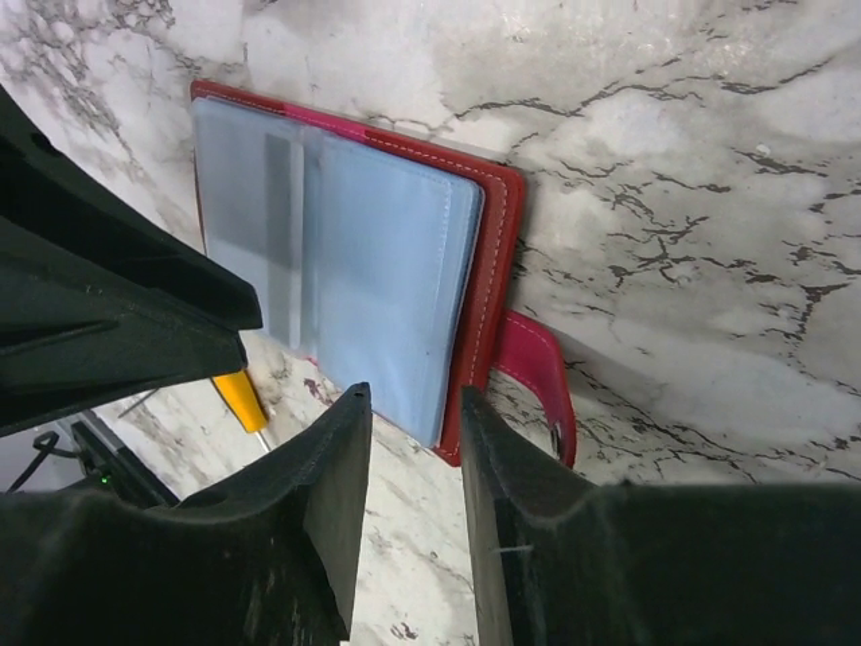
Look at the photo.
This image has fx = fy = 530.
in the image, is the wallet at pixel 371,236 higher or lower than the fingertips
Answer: Higher
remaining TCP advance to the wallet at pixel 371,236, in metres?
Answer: 0.051m
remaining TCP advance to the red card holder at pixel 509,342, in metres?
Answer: 0.018m
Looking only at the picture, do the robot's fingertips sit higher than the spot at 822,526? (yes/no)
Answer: Yes
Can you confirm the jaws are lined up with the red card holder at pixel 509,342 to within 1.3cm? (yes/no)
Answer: No
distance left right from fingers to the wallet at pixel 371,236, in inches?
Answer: 0.6in left
